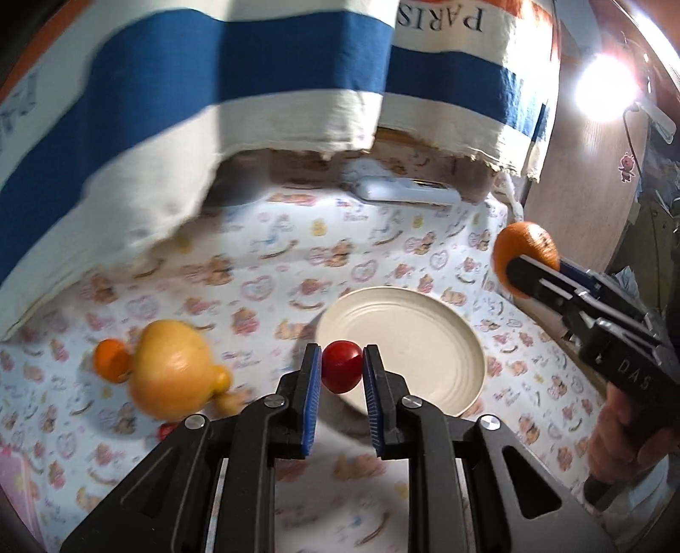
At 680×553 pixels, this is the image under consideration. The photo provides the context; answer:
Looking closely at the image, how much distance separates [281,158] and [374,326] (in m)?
0.246

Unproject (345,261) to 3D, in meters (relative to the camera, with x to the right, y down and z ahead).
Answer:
(0.008, -0.026, 0.305)

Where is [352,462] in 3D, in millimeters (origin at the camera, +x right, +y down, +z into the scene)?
(12, 154, 188)

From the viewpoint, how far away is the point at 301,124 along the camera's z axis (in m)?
0.157

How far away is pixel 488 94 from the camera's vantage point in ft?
0.590

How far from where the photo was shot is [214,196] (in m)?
0.216

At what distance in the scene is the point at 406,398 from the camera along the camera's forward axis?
8.2cm

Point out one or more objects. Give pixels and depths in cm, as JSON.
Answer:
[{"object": "small red fruit", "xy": [341, 370], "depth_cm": 12.9}]

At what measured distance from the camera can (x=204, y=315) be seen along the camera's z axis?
0.260m

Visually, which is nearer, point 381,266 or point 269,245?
point 269,245

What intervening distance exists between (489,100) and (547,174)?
0.255 metres

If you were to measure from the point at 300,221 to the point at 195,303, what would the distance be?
0.464 feet

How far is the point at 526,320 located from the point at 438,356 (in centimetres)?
24.6

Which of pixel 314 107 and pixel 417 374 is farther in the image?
pixel 417 374

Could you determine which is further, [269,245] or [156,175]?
[269,245]

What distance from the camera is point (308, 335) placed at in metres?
0.302

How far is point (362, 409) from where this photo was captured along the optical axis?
0.206 meters

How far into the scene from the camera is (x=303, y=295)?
30.8 centimetres
